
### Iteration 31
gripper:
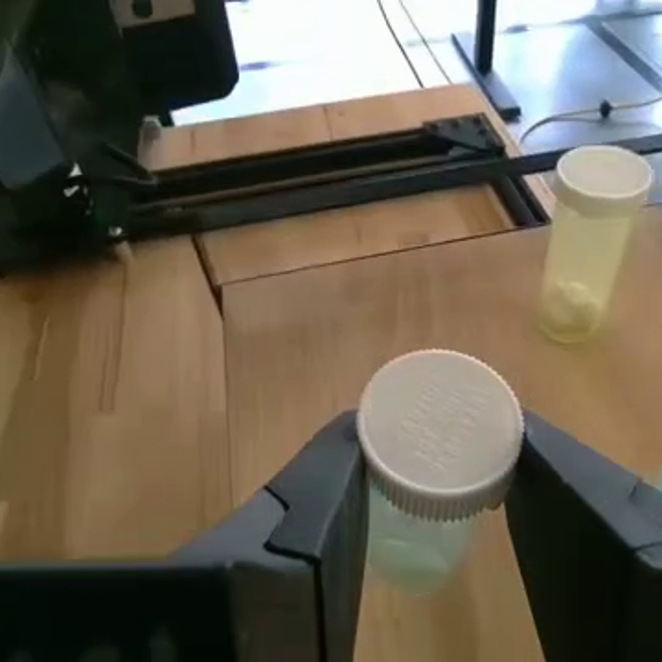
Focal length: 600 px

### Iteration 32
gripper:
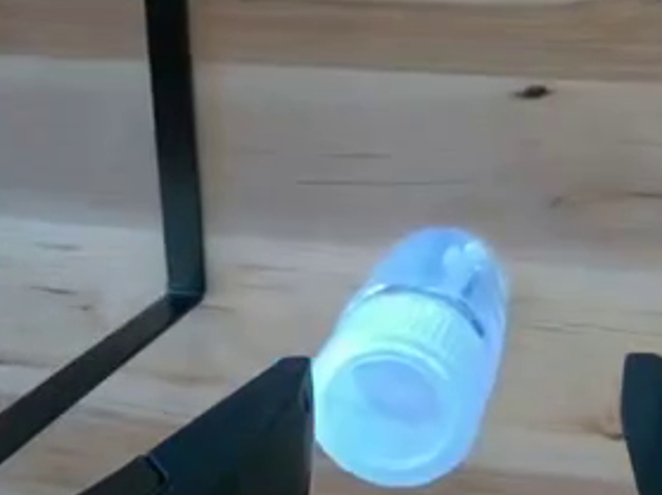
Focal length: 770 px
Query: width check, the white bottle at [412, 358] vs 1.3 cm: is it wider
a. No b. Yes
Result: b.
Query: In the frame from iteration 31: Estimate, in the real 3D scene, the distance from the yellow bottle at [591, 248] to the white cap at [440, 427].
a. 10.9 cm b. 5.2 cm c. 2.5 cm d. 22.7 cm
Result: a.
